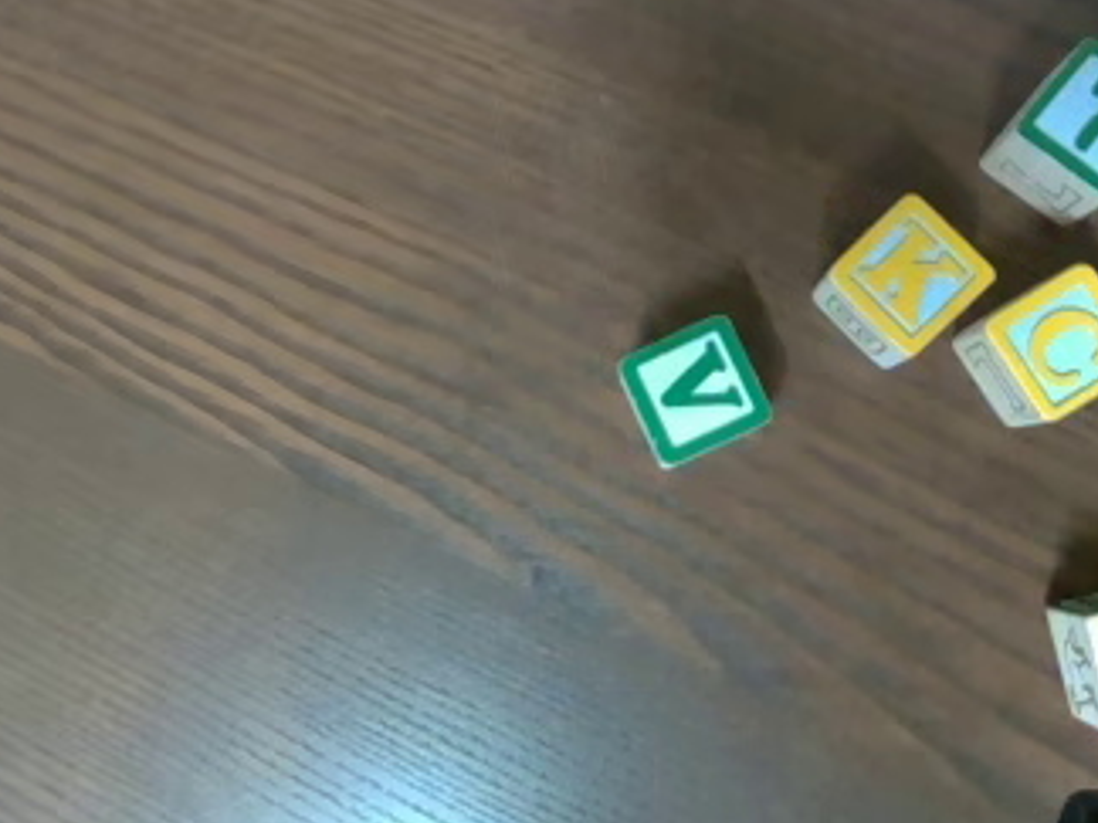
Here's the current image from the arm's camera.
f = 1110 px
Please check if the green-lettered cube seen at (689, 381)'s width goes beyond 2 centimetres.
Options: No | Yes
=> Yes
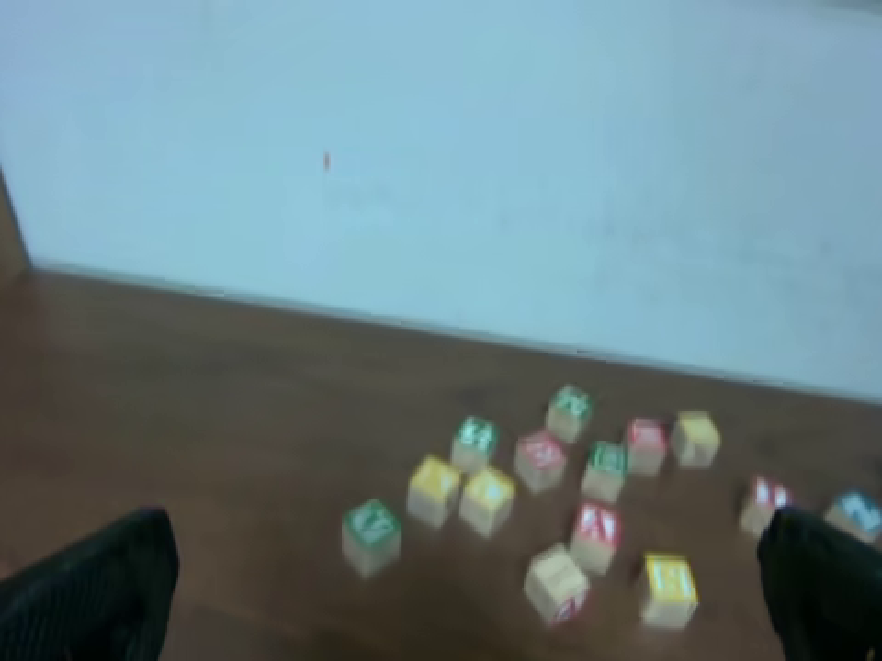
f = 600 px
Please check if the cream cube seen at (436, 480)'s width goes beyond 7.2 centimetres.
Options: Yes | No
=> No
